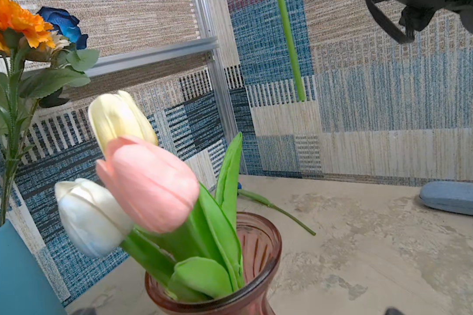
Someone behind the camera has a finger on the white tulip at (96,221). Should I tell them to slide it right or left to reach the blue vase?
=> Left
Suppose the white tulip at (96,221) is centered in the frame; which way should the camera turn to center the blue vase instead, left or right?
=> Left
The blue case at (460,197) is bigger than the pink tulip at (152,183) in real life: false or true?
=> True
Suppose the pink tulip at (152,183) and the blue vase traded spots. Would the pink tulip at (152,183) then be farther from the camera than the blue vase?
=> Yes
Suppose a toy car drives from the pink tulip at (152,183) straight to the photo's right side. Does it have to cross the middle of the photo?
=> Yes
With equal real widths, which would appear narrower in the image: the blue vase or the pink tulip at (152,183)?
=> The blue vase
